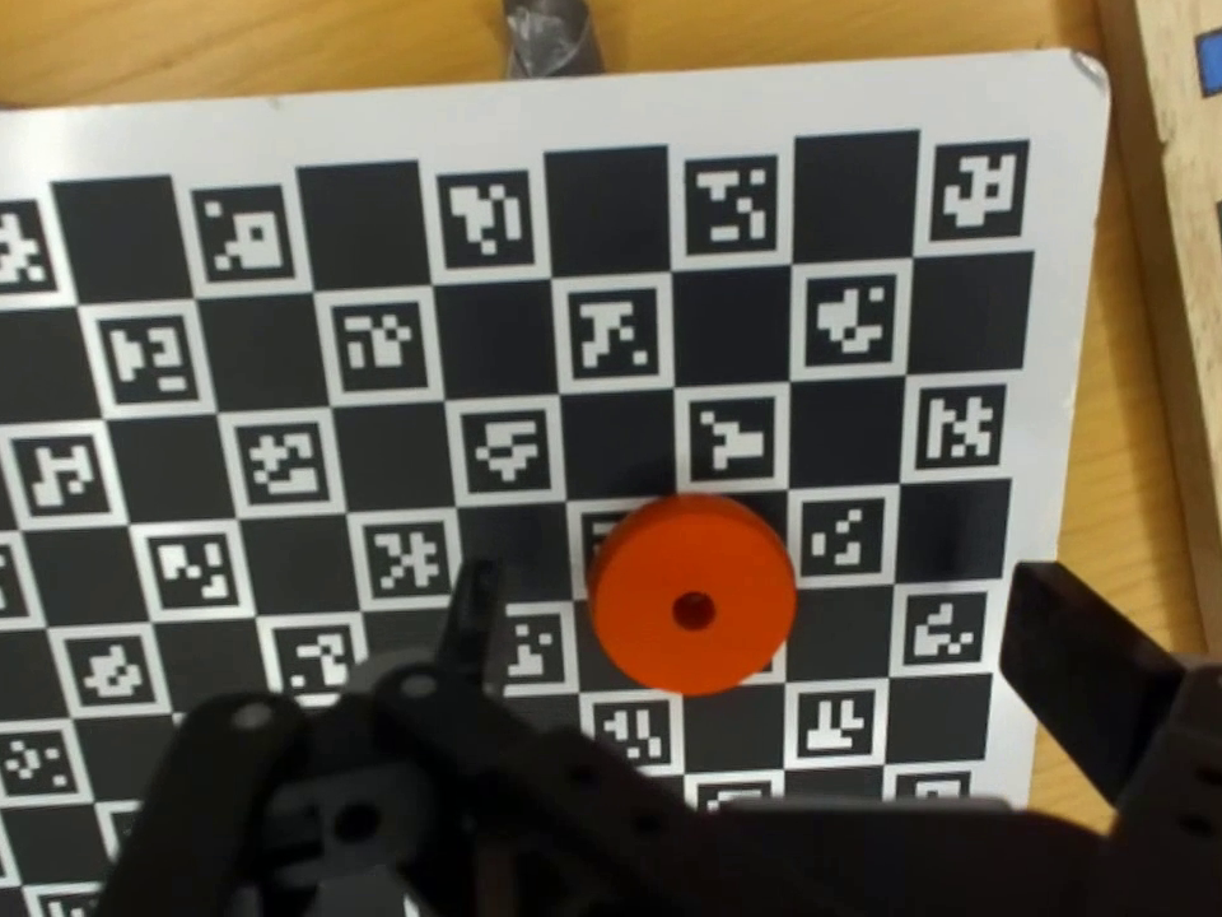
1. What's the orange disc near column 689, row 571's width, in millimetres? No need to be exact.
36
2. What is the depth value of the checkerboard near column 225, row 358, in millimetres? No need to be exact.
161
